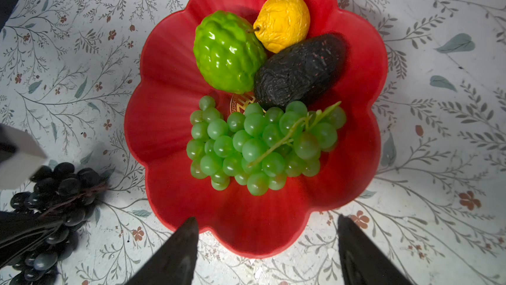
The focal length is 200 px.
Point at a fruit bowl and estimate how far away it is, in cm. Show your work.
Position in the image: (256, 225)
Edges: (151, 205), (361, 17)
Span in the image = sqrt((361 - 151)^2 + (205 - 17)^2) = 282 px
Actual span ≈ 24.4 cm
Depth = focal length * actual span / span in the image = 200 * 24.4 / 282 = 17.3 cm
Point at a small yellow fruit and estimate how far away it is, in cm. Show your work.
Position in the image: (282, 22)
Edges: (255, 34), (307, 8)
Span in the image = sqrt((307 - 255)^2 + (34 - 8)^2) = 58 px
Actual span ≈ 5.4 cm
Depth = focal length * actual span / span in the image = 200 * 5.4 / 58 = 18.6 cm
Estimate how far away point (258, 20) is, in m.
0.176
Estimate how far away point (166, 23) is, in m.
0.221
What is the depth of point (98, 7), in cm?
33.3
